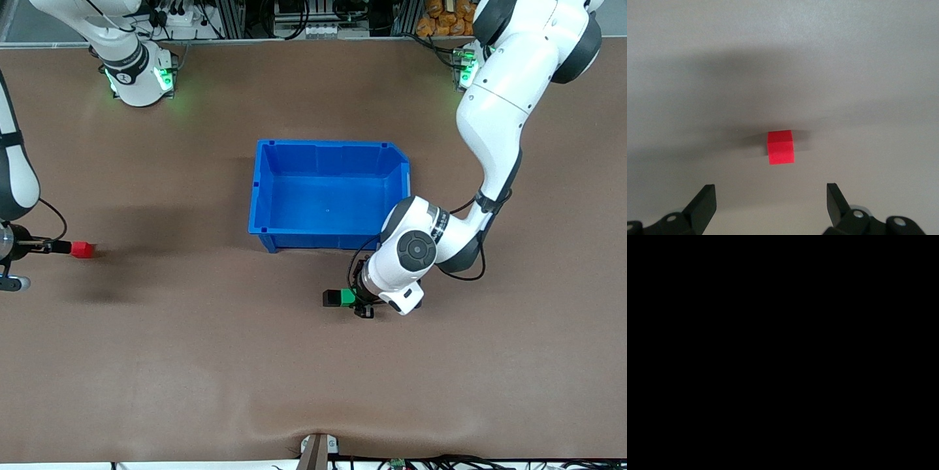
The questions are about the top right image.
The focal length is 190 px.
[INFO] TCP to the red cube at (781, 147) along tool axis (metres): 0.091
